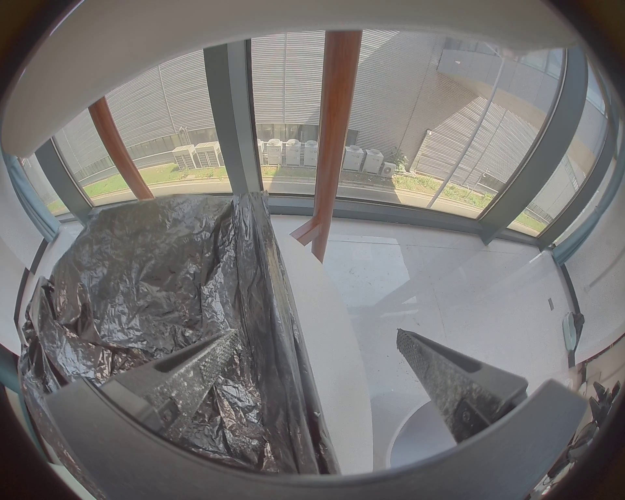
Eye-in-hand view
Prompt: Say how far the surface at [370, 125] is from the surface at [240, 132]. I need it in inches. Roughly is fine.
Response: Approximately 18 in

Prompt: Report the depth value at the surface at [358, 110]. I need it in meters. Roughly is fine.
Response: Approximately 0.47 m

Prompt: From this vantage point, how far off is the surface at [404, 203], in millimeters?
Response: Approximately 820 mm

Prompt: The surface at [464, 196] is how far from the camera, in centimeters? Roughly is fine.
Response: Approximately 76 cm

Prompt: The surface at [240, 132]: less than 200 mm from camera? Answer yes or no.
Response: No

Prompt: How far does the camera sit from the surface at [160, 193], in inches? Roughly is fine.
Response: Approximately 27 in

